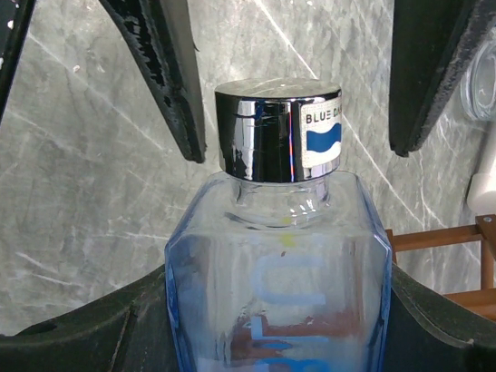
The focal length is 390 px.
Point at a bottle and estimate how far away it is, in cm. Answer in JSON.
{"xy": [278, 253], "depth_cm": 10.0}
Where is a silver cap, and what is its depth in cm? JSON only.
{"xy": [278, 113], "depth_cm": 9.3}
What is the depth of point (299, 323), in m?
0.103
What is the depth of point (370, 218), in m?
0.112
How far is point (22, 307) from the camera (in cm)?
22.8
